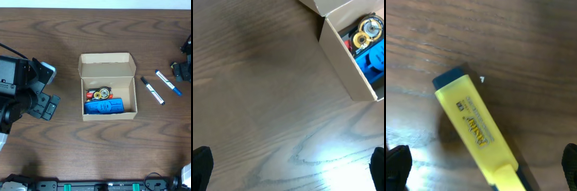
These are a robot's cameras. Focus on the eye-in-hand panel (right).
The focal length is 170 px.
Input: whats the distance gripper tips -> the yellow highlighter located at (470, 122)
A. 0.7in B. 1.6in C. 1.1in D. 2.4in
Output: C.
